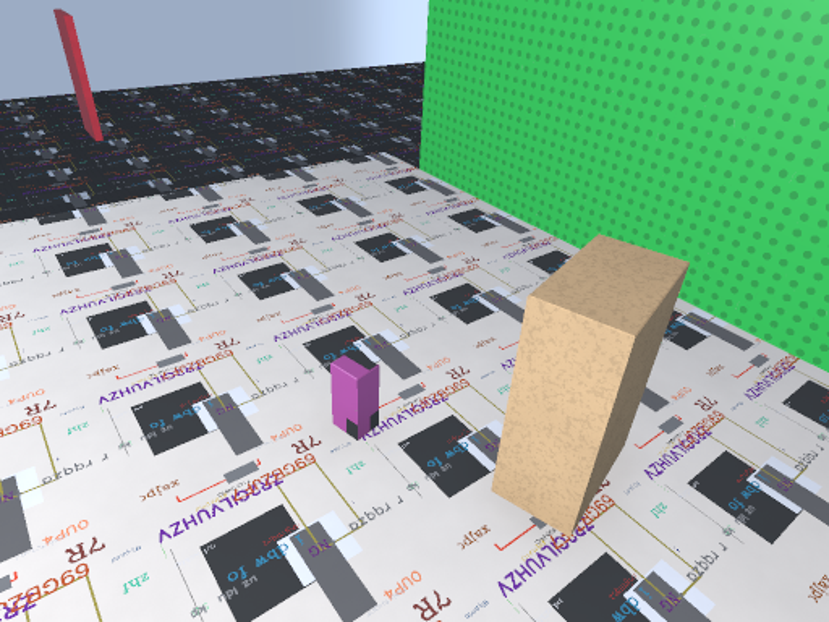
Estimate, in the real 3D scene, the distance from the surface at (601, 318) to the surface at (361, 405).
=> Approximately 8 inches.
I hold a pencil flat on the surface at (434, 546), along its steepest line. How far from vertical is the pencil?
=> Approximately 90°.
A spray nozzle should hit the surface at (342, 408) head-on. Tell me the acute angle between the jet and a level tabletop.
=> Approximately 0°.
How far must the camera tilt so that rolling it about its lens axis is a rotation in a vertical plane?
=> Approximately 33°.
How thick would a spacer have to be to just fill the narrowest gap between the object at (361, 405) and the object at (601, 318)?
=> Approximately 4 inches.
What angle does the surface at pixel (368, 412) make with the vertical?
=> Approximately 0°.
